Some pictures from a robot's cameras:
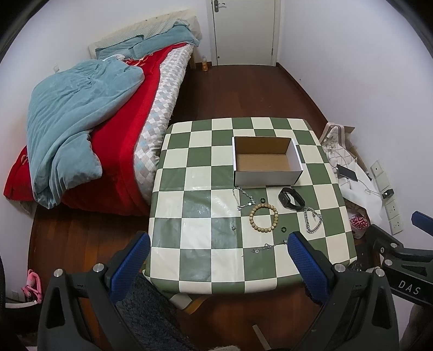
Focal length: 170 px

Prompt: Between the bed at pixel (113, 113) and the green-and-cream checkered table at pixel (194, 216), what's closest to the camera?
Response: the green-and-cream checkered table

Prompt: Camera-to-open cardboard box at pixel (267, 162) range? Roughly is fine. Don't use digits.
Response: nineteen inches

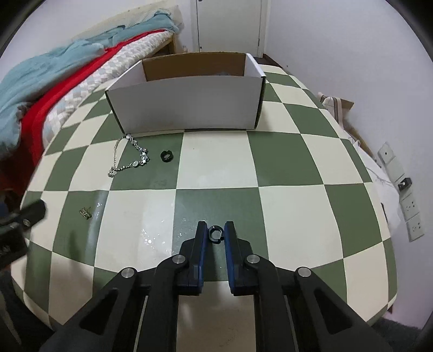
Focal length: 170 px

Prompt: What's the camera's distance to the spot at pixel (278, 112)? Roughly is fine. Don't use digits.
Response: nine inches

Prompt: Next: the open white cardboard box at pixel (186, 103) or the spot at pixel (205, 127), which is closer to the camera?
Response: the open white cardboard box at pixel (186, 103)

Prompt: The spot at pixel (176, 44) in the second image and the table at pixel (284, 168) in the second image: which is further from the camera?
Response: the spot at pixel (176, 44) in the second image

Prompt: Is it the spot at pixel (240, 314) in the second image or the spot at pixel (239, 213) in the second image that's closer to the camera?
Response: the spot at pixel (240, 314) in the second image

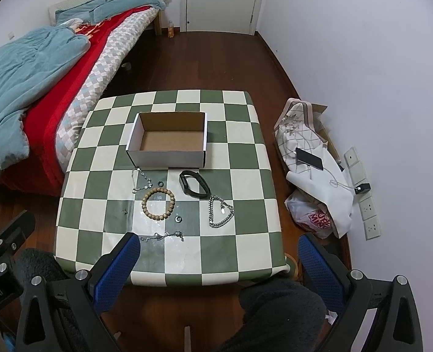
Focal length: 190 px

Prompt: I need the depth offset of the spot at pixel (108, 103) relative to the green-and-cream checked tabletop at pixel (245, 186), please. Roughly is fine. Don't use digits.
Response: four inches

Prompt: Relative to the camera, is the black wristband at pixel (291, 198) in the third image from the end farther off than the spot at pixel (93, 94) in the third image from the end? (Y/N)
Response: N

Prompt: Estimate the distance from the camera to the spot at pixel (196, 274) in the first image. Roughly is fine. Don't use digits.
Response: thirteen inches

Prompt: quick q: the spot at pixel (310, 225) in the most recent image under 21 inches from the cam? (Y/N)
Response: N

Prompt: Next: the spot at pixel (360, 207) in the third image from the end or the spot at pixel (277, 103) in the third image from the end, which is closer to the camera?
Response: the spot at pixel (360, 207) in the third image from the end

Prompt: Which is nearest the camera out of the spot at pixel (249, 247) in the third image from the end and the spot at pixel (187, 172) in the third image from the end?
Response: the spot at pixel (249, 247) in the third image from the end

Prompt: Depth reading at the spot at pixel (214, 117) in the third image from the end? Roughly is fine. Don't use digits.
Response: fifty-three inches

